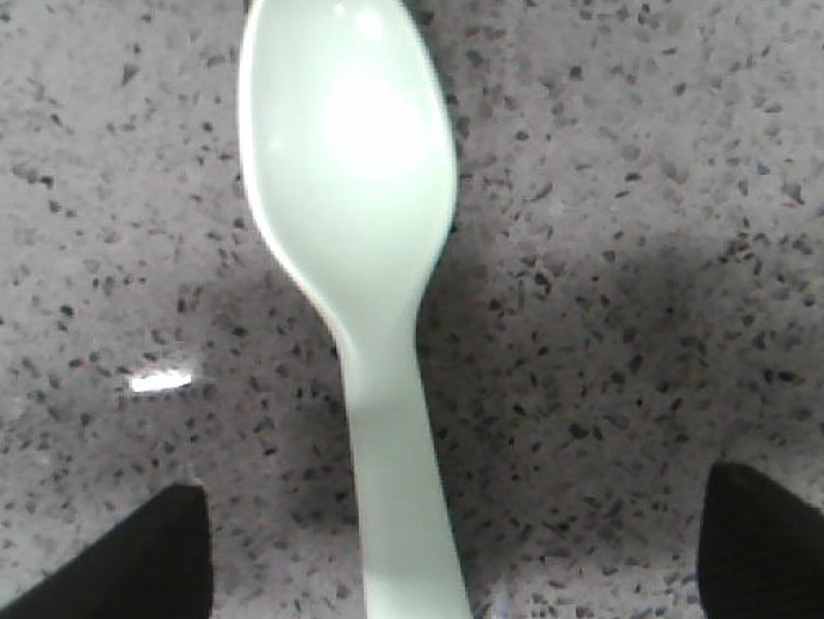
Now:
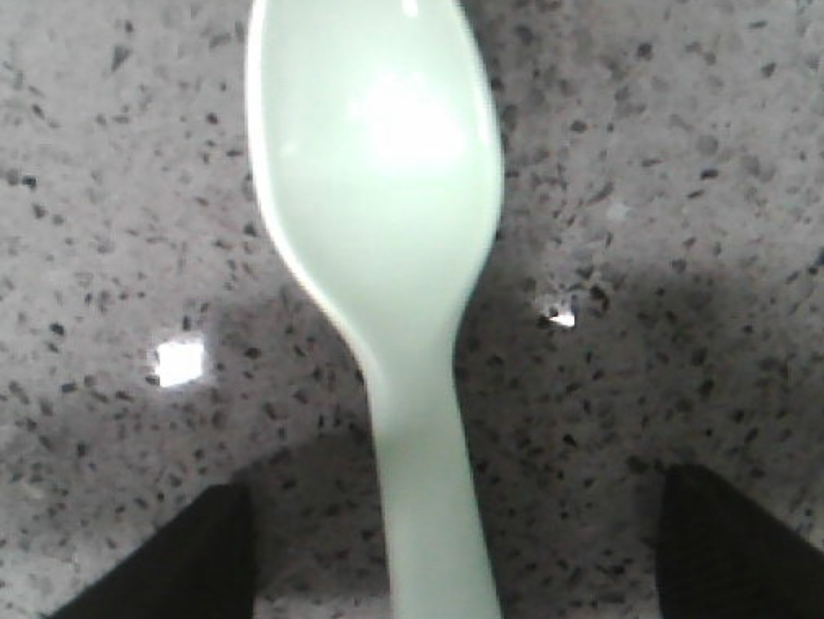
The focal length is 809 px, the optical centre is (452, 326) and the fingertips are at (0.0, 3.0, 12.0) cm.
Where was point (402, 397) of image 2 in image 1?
[371, 369]
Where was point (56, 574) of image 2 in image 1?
[58, 534]
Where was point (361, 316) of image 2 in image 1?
[336, 296]
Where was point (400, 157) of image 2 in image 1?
[369, 158]
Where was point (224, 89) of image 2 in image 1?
[218, 101]
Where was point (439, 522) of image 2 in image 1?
[403, 480]
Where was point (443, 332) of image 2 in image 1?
[406, 310]
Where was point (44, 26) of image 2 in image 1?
[64, 47]
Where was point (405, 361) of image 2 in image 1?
[374, 337]
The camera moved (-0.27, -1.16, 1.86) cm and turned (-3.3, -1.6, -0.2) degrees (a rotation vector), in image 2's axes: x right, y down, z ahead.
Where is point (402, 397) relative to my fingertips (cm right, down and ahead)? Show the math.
Same point in image 1: (371, 369)
Lens distortion: small
Corrected for the turn = (371, 369) rotated by (3.3, 1.6, 0.2) degrees = (394, 322)
Disparity in y = 322 − 397 = -75 px
Pixels from centre = 322 − 326 = -4 px
Depth = (focal length × move down − pixels from centre × move ahead) ÷ disparity = (809 × (-1.16) − (-4) × 1.86) ÷ (-75) = (-938.44 − (-7.44)) ÷ (-75) = -931 ÷ (-75) = 12.4 cm
Right of the camera = (x − centre x) × depth ÷ focal length = (402 − 452) × 12.4 ÷ 809 = -0.8 cm
Down from the camera = (y − centre y) × depth ÷ focal length = (397 − 326) × 12.4 ÷ 809 = 1.1 cm
Offset = (right, down, depth) − fingertips = (-0.8, 1.1, 12.4) − (0.0, 3.0, 12.0) = (-0.8, -1.9, 0.4) cm
Would the fingertips close on that exact spot? maybe
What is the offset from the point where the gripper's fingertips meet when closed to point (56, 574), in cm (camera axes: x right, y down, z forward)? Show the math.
Same point in image 1: (58, 534)
Lens distortion: small
Corrected for the turn = (58, 534) rotated by (3.3, 1.6, 0.2) degrees = (90, 481)
Disparity in y = 481 − 574 = -93 px
Pixels from centre = 481 − 326 = 155 px
Depth = (focal length × move down − pixels from centre × move ahead) ÷ disparity = (809 × (-1.16) − 155 × 1.86) ÷ (-93) = (-938.44 − 288.3) ÷ (-93) = -1226.74 ÷ (-93) = 13.2 cm
Right of the camera = (x − centre x) × depth ÷ focal length = (56 − 452) × 13.2 ÷ 809 = -6.5 cm
Down from the camera = (y − centre y) × depth ÷ focal length = (574 − 326) × 13.2 ÷ 809 = 4.0 cm
Offset = (right, down, depth) − fingertips = (-6.5, 4.0, 13.2) − (0.0, 3.0, 12.0) = (-6.5, 1.0, 1.2) cm
Would the fingertips close on that exact spot? no
